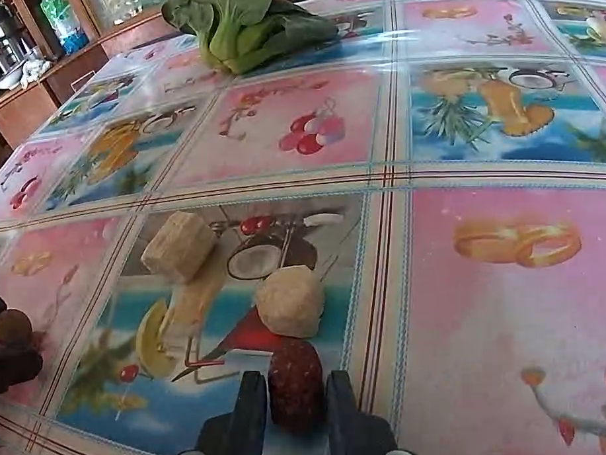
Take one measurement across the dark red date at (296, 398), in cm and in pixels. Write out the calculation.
True size ≈ 3.1 cm
Edges: (293, 339), (298, 436)
Apparent size = √((298 − 293)² + (436 − 339)²) = 97 px
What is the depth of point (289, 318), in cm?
14.0
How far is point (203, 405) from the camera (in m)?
0.140
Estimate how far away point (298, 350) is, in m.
0.124
